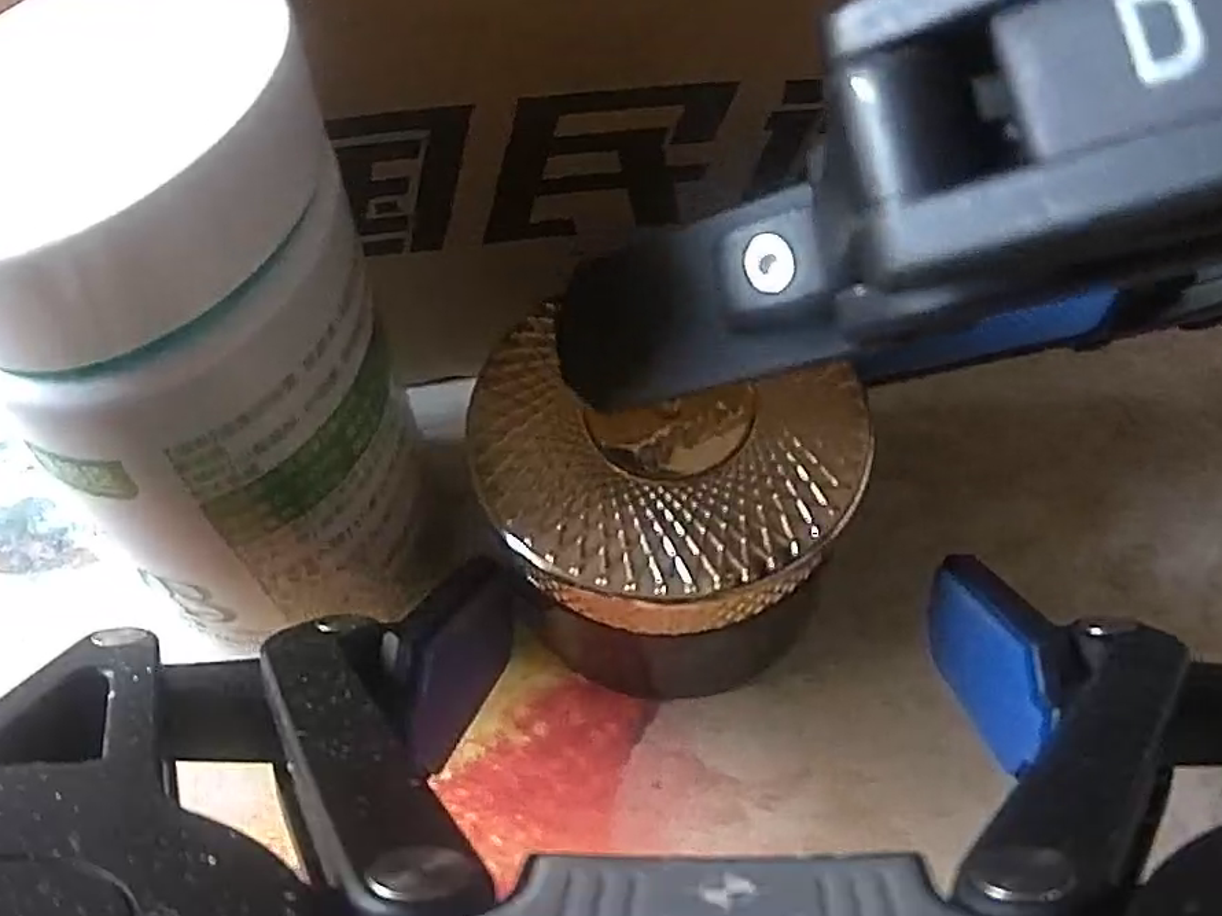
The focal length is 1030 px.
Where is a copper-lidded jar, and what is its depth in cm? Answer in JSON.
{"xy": [665, 536], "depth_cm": 13.2}
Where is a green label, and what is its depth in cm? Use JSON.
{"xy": [109, 479], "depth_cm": 10.0}
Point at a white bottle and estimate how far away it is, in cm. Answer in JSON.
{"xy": [116, 195], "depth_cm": 8.1}
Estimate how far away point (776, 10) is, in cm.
14.4
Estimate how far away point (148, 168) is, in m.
0.083
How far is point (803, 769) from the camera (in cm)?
16.0
